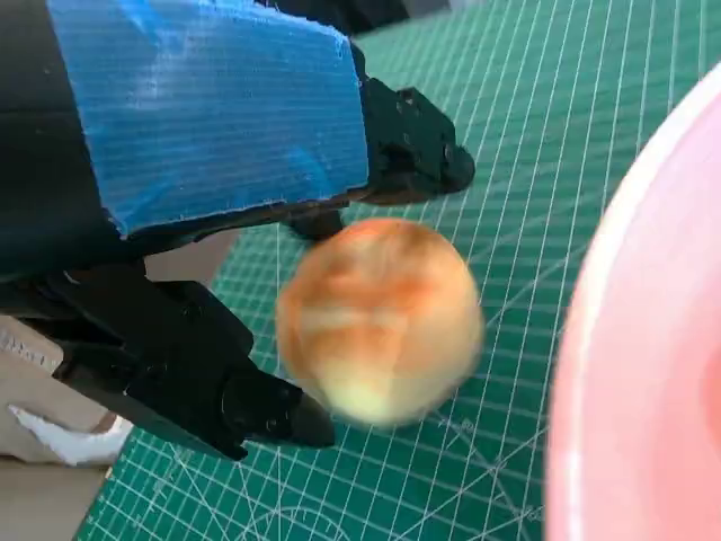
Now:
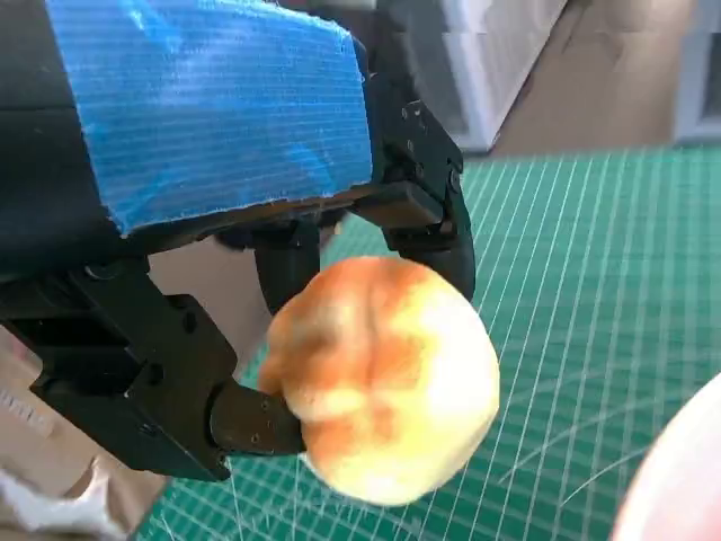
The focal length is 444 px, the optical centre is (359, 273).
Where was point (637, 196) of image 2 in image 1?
[626, 11]
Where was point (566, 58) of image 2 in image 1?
out of view
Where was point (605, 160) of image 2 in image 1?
out of view
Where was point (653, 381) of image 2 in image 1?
hidden
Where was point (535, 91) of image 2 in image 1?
out of view
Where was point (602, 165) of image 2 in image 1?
out of view
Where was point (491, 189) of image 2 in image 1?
[463, 40]
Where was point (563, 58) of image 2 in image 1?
out of view
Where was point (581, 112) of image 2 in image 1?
out of view
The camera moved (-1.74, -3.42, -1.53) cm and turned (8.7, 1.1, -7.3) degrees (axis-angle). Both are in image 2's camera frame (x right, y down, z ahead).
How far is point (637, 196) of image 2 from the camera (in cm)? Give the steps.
In image 1: (626, 11)
Lens distortion: small
Without the rotation = (626, 11) rotated by (-8.7, -1.1, 7.3) degrees = (622, 129)
Disparity in y = 129 - 196 = -67 px
Pixels from centre = 129 - 273 = -144 px
Depth = (focal length * move down - pixels from centre * move ahead) / disparity = (444 * (-3.42) - (-144) * (-1.53)) / (-67) = (-1518.48 - 220.32) / (-67) = -1738.8 / (-67) = 26.0 cm
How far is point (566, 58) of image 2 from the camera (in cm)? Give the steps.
In image 1: out of view, so can't triangulate
Estimated depth ~ 179.3 cm
